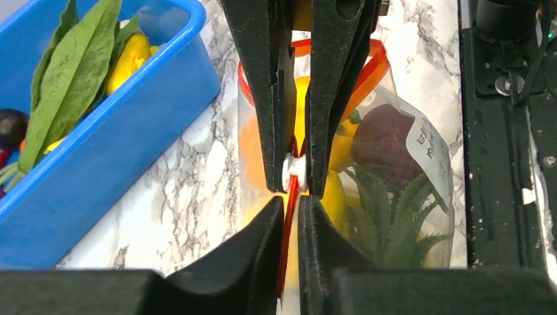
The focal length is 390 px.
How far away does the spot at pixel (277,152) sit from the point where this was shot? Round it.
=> About 6in.
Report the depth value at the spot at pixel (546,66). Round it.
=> About 16in.
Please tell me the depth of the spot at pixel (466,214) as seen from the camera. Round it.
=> About 14in.
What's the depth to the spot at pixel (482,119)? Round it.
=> About 16in.
